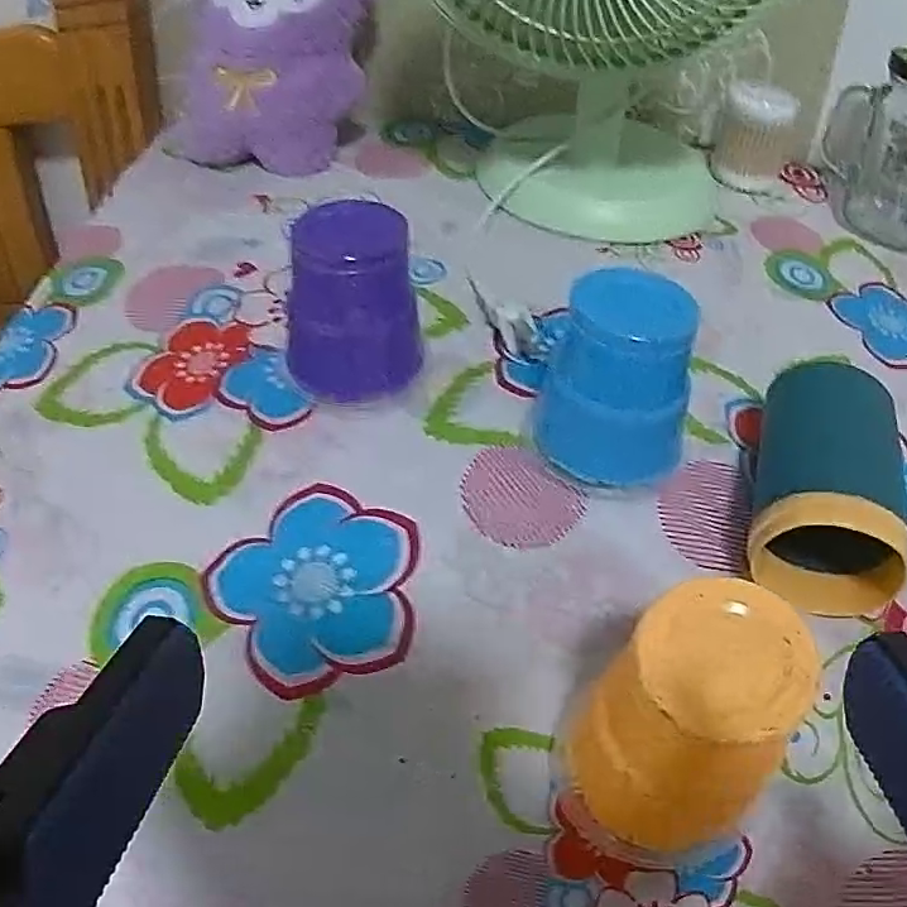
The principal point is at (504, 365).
Q: Can you work out the 3D position of the purple plush toy relative to the camera? Please use x forward, y left, z up and give the numbers in cm.
A: (47.7, 16.6, 22.2)
